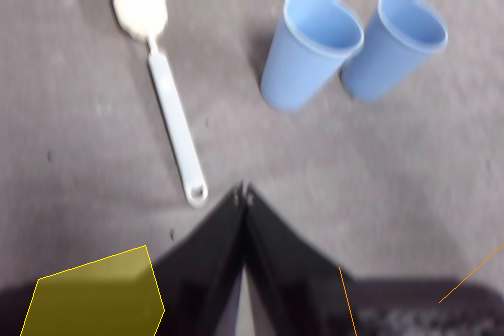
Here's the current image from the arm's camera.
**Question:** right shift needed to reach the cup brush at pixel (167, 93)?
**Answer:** no

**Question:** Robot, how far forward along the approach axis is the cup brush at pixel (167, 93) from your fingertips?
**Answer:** 26.0 cm

